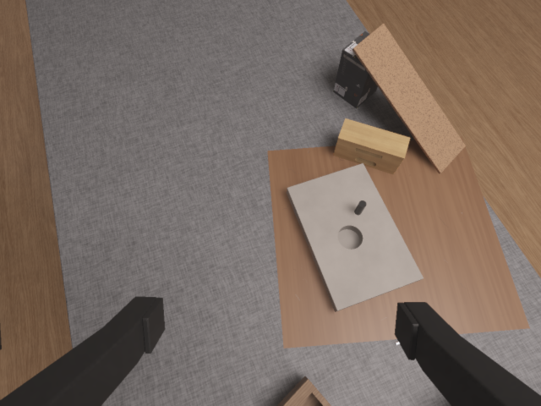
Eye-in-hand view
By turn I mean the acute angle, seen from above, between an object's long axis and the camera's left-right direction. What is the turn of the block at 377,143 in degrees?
About 21 deg.

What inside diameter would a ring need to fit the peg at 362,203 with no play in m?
About 0.01 m.

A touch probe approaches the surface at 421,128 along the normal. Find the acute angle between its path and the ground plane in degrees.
About 62 deg.

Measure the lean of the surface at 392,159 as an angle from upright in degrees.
About 1 deg.

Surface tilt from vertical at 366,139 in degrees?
About 90 deg.

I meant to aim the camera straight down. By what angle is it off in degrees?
About 23 deg.

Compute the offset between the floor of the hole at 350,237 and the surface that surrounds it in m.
About 0.02 m.

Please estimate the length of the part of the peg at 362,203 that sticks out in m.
About 0.03 m.

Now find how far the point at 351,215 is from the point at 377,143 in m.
About 0.11 m.

